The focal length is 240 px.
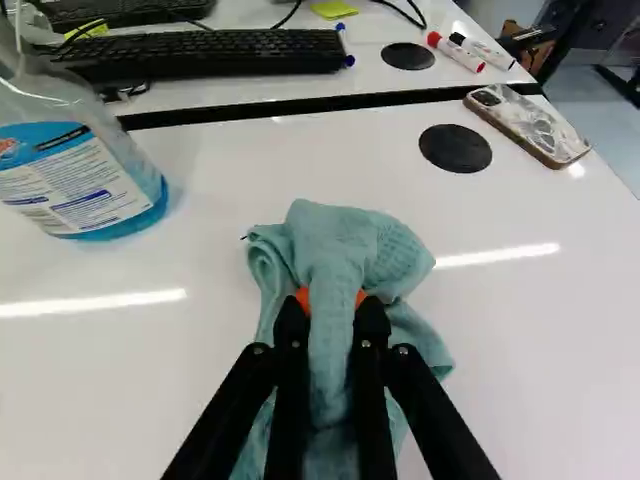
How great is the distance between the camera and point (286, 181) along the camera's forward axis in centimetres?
27.1

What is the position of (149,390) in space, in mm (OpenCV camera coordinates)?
(-130, 103, 171)

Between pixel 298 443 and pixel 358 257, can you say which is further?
pixel 358 257

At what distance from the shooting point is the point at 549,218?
9.93 inches

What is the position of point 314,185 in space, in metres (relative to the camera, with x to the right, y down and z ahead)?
(-0.016, -0.072, 0.269)

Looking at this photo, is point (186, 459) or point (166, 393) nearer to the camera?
point (186, 459)

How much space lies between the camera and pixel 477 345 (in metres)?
0.19

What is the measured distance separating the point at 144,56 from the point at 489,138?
0.49 m

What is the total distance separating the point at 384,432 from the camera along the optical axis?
88 mm

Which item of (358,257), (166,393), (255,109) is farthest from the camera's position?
(255,109)

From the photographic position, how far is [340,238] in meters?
0.15

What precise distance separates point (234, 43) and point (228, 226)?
0.31 metres

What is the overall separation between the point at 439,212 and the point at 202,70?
388mm

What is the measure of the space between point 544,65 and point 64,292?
99.62 inches

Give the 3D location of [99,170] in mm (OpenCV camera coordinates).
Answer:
(-175, -60, 178)

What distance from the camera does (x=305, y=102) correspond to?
0.34m

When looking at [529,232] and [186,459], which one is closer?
[186,459]

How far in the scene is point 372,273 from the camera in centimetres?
15.8

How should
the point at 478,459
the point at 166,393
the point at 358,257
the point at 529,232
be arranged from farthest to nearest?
the point at 529,232, the point at 166,393, the point at 358,257, the point at 478,459

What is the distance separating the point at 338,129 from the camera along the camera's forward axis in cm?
31.5

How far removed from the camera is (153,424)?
160 mm

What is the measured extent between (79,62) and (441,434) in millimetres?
566

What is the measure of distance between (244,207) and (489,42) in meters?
0.55
